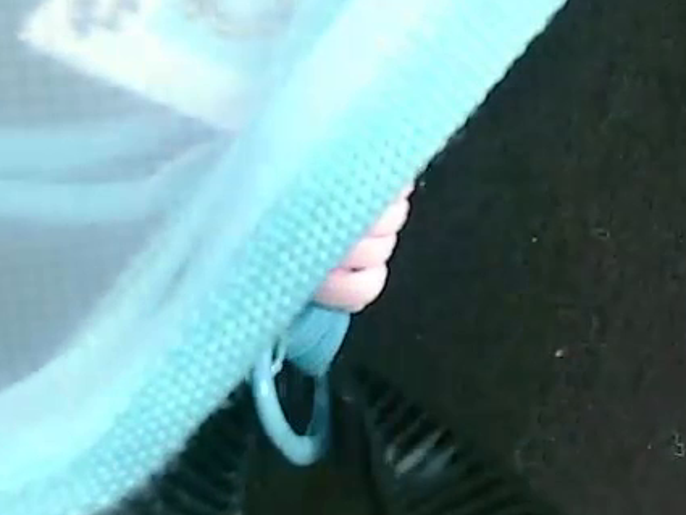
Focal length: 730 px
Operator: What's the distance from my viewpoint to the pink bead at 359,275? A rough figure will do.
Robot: It's 12 cm away.
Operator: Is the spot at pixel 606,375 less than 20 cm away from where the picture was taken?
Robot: yes
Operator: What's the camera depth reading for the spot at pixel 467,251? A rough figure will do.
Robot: Maybe 14 cm.
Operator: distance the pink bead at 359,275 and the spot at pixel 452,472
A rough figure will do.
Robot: My estimate is 4 cm.
